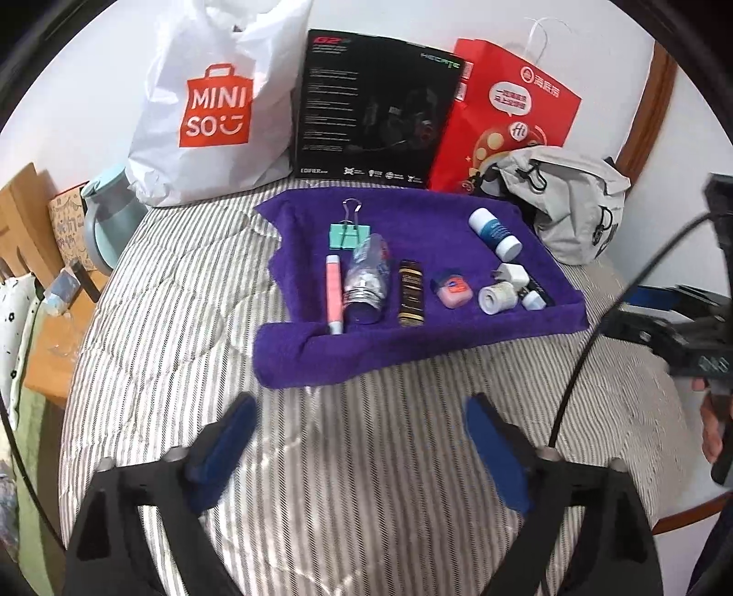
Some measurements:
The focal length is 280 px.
How far does the camera sit from the spot at pixel (149, 172)? Approximately 256 millimeters
Camera distance of the spot at pixel (418, 286)? Approximately 266 millimeters
Is it the case that the spot at pixel (574, 382) lies farther from the camera than the spot at pixel (538, 145)? No
Report the depth value at the spot at pixel (383, 163). Approximately 377 millimeters
is the spot at pixel (483, 275) closer than 500 millimeters to the camera Yes
Estimate how far the spot at pixel (340, 126) lies from the spot at pixel (418, 286) in the physical scene. Approximately 254 millimeters
